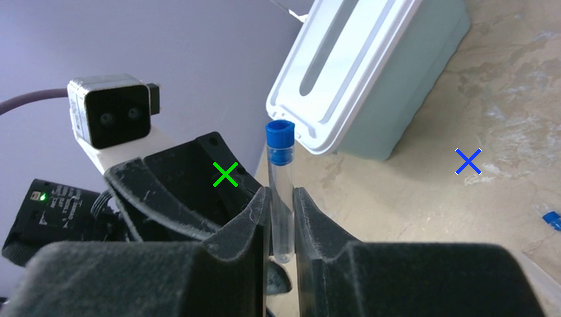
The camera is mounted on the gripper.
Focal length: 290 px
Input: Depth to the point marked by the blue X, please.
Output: 37.0 centimeters.
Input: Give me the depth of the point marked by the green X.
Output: 20.0 centimeters.
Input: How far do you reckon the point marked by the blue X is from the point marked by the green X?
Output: 32.7 centimeters.
